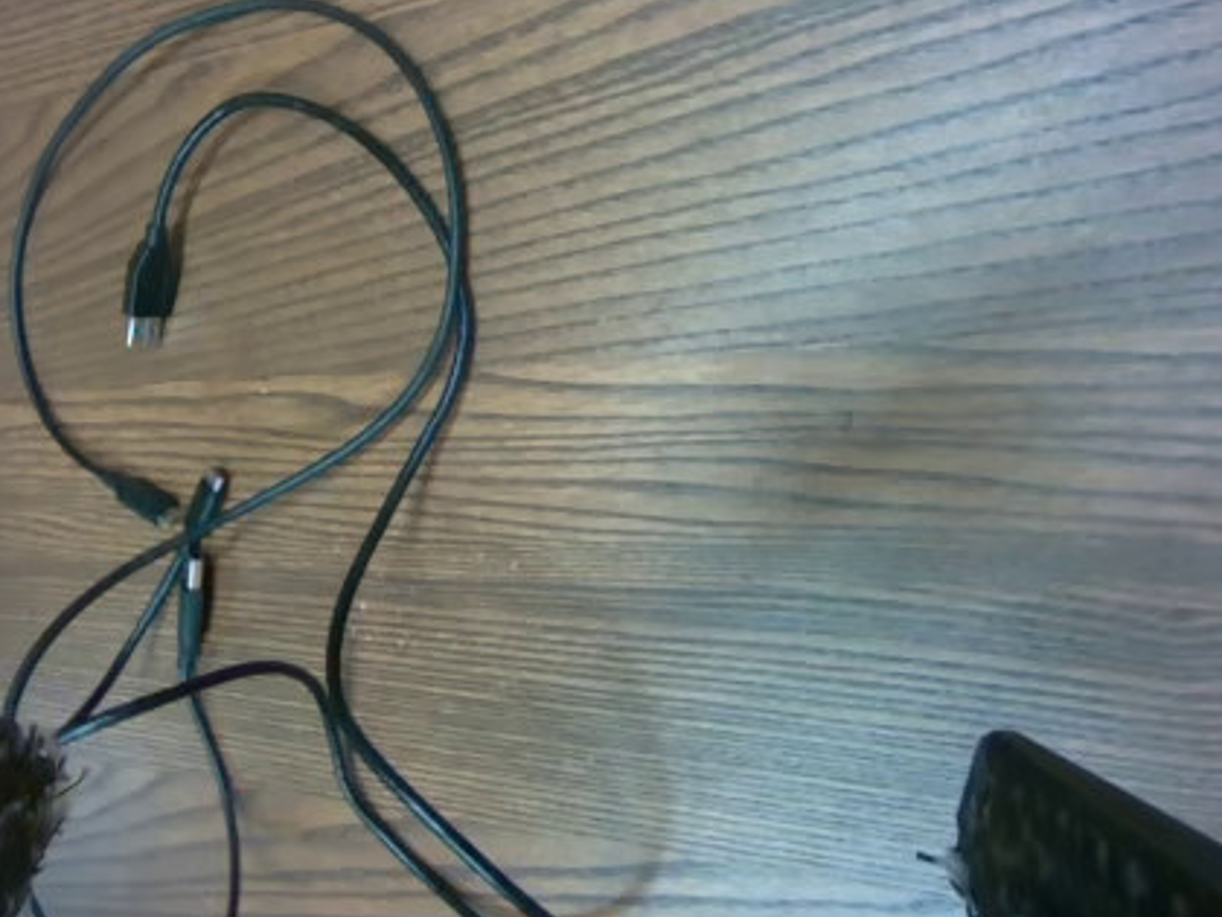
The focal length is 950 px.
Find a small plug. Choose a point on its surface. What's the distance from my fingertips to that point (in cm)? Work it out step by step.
Where the fingertips would meet: pixel (515, 775), depth ~ 9.5 cm
Small plug: pixel (155, 257), depth ~ 35.4 cm
Forward = object depth - fingertip depth = 35.4 - 9.5 = 25.9 cm
Right of the fingertips ~ -13.6 cm
Down from the fingertips ~ -9.9 cm
Total distance = sqrt(forward**2 + right**2 + down**2) = sqrt(25.9**2 + (-13.6)**2 + (-9.9)**2) = 30.9 cm
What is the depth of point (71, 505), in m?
0.404
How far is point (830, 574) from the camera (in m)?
0.278
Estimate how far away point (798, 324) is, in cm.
27.3
